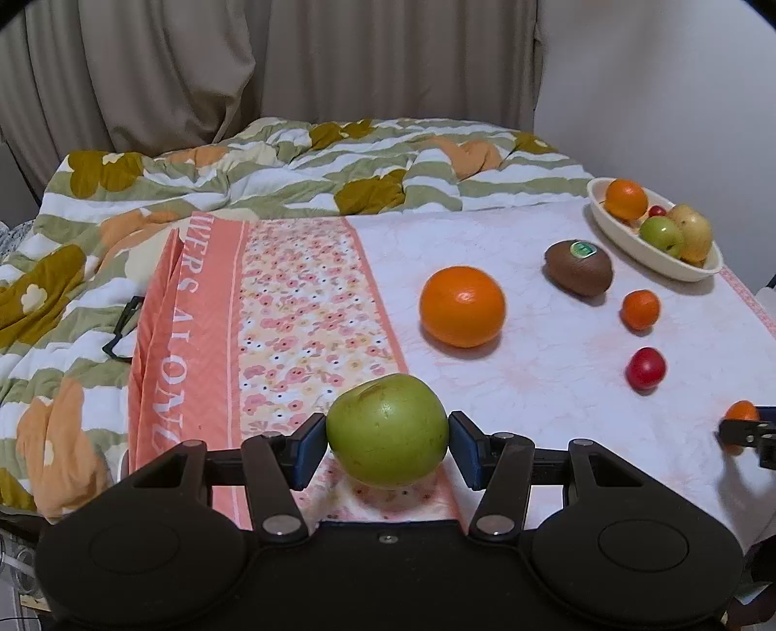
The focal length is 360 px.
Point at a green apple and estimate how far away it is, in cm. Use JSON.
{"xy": [386, 428], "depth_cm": 12.8}
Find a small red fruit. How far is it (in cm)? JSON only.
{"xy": [645, 371], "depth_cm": 20.5}
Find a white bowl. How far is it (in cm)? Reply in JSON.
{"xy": [626, 237], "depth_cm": 30.0}
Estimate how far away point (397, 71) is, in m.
1.085
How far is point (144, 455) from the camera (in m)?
0.155
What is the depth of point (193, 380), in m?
0.218
